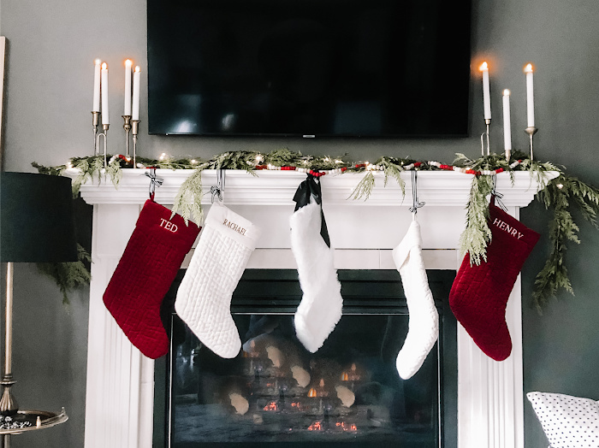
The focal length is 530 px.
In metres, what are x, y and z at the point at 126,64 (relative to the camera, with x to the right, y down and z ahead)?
(-0.57, -0.53, 1.75)

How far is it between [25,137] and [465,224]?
1558 millimetres

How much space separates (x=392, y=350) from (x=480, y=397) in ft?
1.08

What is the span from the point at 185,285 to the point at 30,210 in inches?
18.5

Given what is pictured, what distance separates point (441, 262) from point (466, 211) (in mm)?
192

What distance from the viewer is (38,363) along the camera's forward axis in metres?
1.82

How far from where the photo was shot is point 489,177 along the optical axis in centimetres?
166

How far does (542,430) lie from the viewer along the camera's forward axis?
1.84 metres

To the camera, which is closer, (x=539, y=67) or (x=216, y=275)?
(x=216, y=275)

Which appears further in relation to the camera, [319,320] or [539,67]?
[539,67]

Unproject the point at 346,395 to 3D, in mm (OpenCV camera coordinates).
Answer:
(167, 614, 1895)

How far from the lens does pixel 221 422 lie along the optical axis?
1.87m

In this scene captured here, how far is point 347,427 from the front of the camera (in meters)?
1.89

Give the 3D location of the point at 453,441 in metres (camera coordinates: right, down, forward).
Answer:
(0.54, 0.76, 1.83)

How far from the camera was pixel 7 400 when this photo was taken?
1571 millimetres

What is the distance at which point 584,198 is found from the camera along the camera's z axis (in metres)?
1.88

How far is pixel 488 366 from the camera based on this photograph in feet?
5.96

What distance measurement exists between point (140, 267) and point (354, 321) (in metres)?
0.77

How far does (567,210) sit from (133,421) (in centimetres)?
168

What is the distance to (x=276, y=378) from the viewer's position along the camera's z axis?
1.89 m
